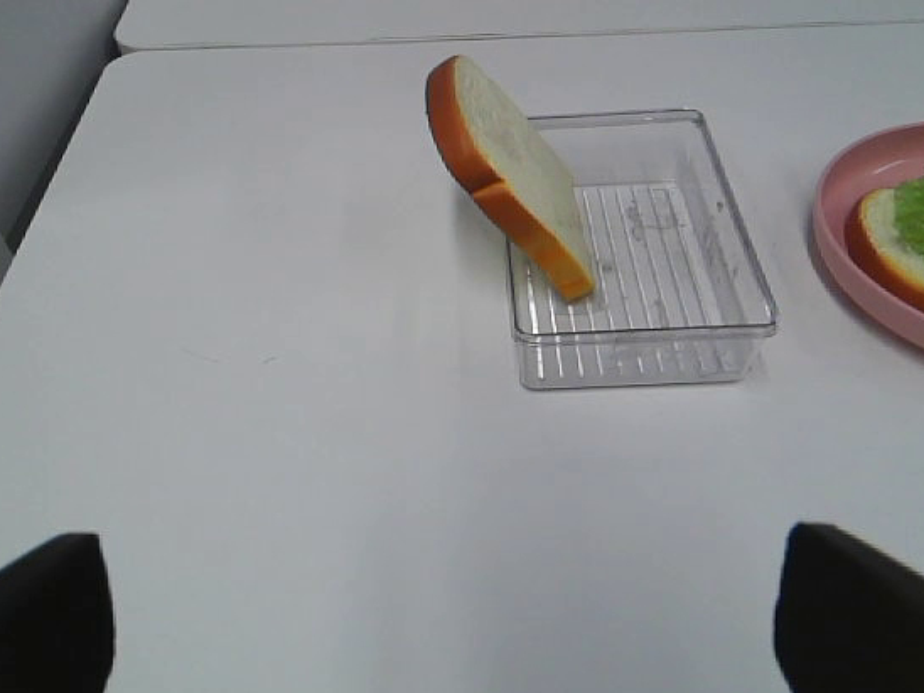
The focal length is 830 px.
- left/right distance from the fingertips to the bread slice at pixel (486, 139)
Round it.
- 3 centimeters right
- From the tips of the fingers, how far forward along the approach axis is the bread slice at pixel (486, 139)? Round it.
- about 35 centimeters
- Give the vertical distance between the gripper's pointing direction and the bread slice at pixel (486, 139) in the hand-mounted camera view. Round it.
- 3 centimeters up
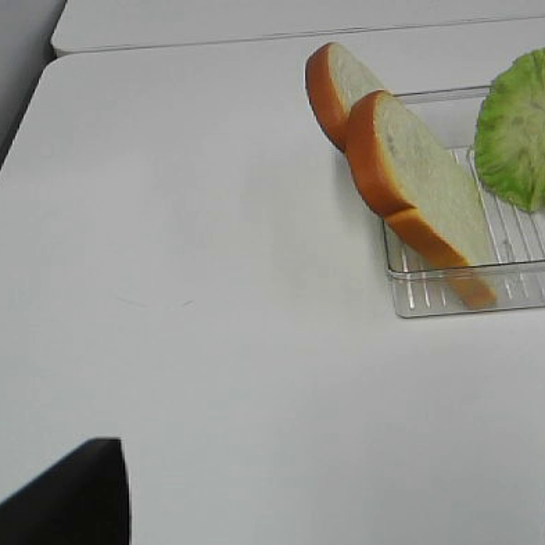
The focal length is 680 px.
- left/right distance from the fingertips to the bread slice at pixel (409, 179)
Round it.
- 5 centimeters right
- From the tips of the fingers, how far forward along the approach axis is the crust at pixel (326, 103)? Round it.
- about 34 centimeters
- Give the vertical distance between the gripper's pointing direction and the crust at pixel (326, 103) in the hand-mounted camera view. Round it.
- 4 centimeters up
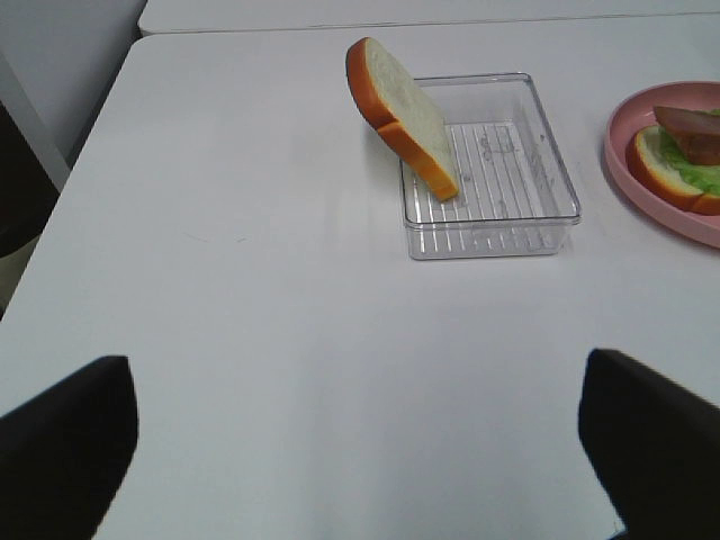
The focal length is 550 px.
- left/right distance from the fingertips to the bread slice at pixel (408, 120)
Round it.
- 5 centimeters right
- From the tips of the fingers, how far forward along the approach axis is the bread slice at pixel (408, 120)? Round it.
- about 35 centimeters
